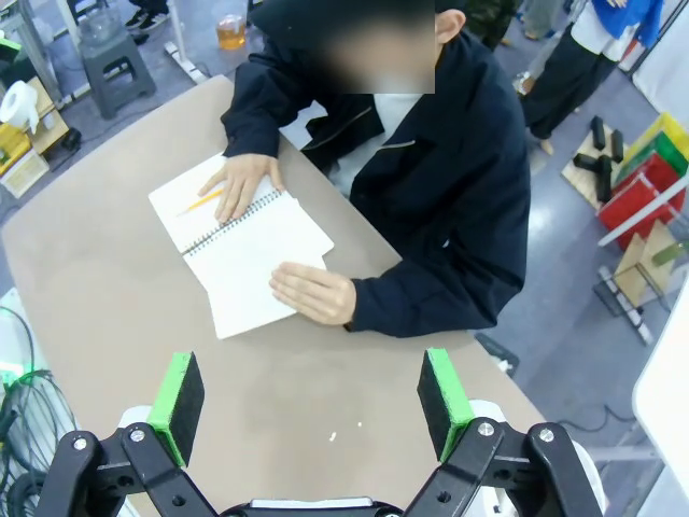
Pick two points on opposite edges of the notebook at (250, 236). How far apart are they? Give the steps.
Physical size ≈ 21.0 cm
Edges: (190, 266), (303, 210)
Size in the image = √((303 - 190)² + (266 - 210)²) = 126 px
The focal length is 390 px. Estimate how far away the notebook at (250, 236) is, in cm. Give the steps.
Depth = focal length · physical size / size in the image = 390 · 21.0 / 126 = 65.0 cm
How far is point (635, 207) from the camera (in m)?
1.57
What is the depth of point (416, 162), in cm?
60.8
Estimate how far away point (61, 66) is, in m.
1.78
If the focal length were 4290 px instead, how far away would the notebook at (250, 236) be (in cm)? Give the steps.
Depth = focal length · physical size / size in the image = 4290 · 21.0 / 126 = 715.0 cm
